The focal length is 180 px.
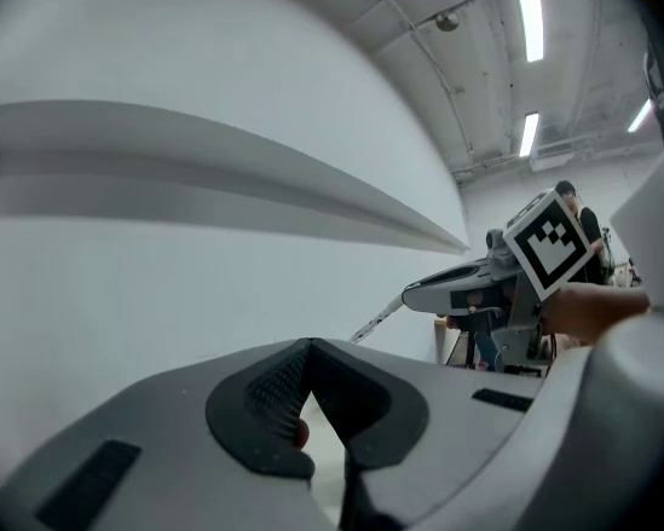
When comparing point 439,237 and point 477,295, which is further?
point 439,237

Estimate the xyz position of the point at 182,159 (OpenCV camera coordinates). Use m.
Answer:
(-0.329, -0.235, 0.286)

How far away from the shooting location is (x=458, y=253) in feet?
9.20

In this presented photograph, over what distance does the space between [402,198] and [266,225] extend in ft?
1.86

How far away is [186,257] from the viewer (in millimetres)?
311

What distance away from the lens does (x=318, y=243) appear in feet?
1.91

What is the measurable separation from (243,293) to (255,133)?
0.35 meters

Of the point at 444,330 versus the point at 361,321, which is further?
the point at 444,330

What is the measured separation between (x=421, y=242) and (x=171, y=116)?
148.9 cm

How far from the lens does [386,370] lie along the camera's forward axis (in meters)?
0.08

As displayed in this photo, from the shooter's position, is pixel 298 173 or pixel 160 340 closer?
pixel 160 340

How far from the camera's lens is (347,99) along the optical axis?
0.53m

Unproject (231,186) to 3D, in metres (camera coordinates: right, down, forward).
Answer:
(-0.245, -0.193, 0.383)

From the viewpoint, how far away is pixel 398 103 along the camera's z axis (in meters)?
1.10

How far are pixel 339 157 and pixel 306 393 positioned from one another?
498mm

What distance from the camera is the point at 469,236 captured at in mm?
3518

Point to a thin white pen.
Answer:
[376,321]

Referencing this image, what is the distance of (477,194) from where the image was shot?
3344mm
